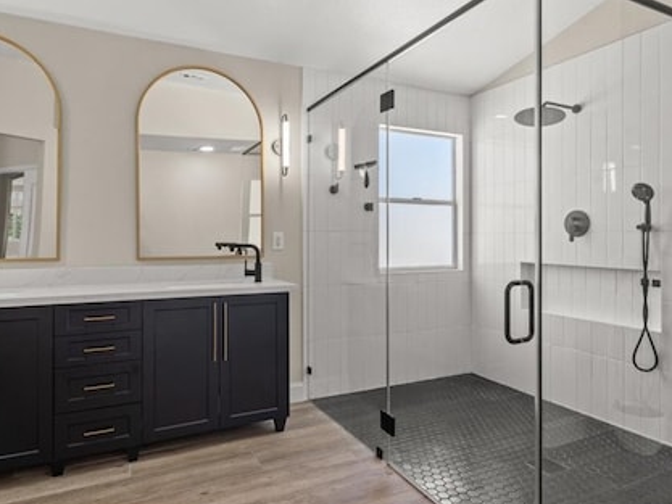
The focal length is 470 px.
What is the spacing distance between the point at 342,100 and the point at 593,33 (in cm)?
148

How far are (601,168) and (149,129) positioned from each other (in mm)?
2480

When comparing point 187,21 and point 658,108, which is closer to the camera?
point 658,108

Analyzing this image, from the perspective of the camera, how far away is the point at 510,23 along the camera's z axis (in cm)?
186

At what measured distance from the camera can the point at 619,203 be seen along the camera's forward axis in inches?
78.7

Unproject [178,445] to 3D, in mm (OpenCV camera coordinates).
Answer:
(-877, 1065, 2634)

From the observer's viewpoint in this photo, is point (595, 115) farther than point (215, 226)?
No

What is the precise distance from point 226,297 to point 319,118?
140 centimetres

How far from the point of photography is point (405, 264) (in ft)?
8.32

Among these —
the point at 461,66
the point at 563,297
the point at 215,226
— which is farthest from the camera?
the point at 215,226

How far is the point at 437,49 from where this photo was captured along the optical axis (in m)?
2.30

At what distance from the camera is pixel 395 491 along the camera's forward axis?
7.14ft

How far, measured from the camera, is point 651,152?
2.04 metres

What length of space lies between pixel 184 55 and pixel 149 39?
23cm

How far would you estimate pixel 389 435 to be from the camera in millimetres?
2533

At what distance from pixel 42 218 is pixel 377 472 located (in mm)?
2267

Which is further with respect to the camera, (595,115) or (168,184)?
(168,184)

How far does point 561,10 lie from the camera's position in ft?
5.42

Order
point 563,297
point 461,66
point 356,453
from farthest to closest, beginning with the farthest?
1. point 356,453
2. point 461,66
3. point 563,297

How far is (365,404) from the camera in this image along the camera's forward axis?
288 cm

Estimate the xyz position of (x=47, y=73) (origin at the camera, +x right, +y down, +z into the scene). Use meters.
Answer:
(-1.64, -1.02, 2.57)

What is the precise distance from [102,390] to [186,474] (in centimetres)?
58

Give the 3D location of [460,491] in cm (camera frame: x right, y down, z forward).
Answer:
(54, 104, 211)
